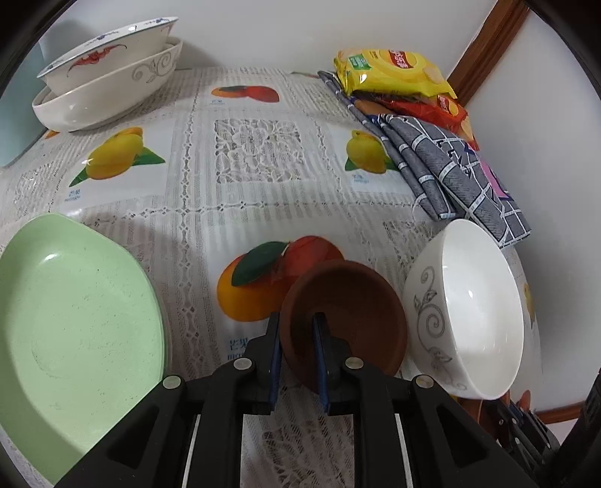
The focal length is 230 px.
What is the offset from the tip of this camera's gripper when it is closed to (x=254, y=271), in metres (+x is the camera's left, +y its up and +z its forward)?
(0.024, 0.029, 0.002)

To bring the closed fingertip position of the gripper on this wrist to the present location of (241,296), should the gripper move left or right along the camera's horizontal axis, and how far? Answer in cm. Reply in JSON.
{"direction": "left", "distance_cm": 3.1}

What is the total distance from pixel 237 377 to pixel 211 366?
0.052m

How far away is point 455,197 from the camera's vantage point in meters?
0.177

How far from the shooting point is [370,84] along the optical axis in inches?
9.40

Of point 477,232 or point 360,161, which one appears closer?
point 477,232

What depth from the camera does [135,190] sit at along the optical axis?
13.1 centimetres

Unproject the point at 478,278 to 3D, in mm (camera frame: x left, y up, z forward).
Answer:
(-147, -14, 144)

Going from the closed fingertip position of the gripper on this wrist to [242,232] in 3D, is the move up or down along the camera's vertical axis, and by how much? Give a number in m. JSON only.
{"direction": "up", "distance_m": 0.053}

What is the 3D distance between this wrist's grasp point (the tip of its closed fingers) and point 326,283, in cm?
3.0

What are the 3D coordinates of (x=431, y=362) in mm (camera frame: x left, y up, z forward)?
(-71, -53, 98)

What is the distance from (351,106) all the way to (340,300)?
27.9cm

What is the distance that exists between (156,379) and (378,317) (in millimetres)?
111

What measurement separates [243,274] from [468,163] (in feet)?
1.083

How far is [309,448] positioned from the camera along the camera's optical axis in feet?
0.327

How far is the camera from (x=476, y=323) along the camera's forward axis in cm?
14.6

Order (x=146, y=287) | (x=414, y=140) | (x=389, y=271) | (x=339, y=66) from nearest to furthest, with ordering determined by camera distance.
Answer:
1. (x=146, y=287)
2. (x=389, y=271)
3. (x=414, y=140)
4. (x=339, y=66)

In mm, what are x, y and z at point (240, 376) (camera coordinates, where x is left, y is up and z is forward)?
(18, -37, 67)

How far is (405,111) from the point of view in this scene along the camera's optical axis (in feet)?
0.928

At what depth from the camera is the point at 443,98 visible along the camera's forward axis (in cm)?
28.1

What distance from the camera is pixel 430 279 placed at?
10.4cm

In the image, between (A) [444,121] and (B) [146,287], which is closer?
(B) [146,287]

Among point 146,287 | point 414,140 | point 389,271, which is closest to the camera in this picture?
point 146,287

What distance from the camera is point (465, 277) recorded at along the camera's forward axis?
0.148m

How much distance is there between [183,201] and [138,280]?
7.7 centimetres
